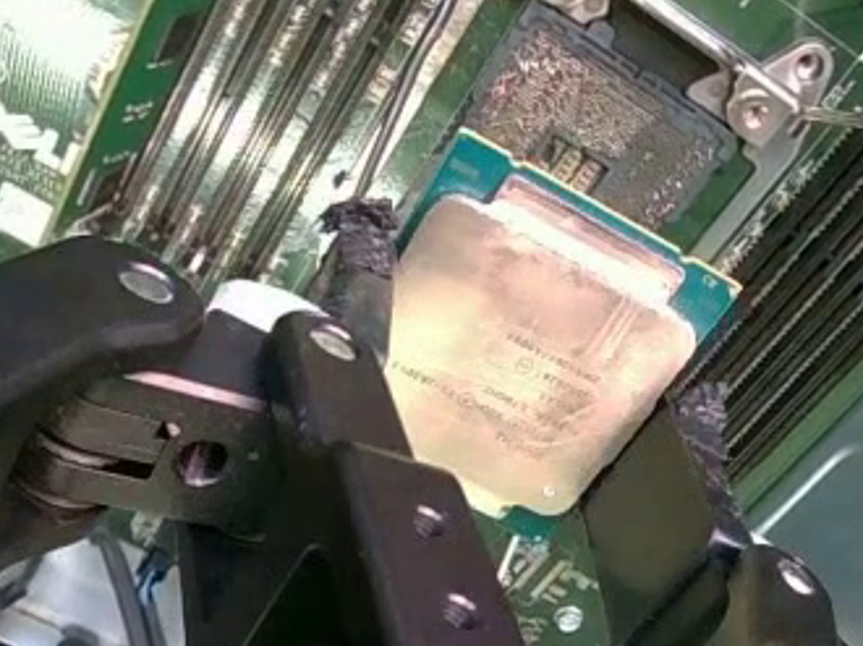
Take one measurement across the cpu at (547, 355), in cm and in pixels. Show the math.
Actual size ≈ 4.2 cm
Endpoints: (399, 260), (643, 416)
Size in the image = √((643 − 399)² + (416 − 260)²) = 290 px
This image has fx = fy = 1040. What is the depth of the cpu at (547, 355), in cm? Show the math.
Distance from the camera = focal length × actual size ÷ size in the image = 1040 × 4.2 ÷ 290 = 15.1 cm
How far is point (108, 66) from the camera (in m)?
0.21
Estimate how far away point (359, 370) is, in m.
0.11
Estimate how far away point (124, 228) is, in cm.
22.3
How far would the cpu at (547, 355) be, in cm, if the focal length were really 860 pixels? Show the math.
Distance from the camera = focal length × actual size ÷ size in the image = 860 × 4.2 ÷ 290 = 12.5 cm
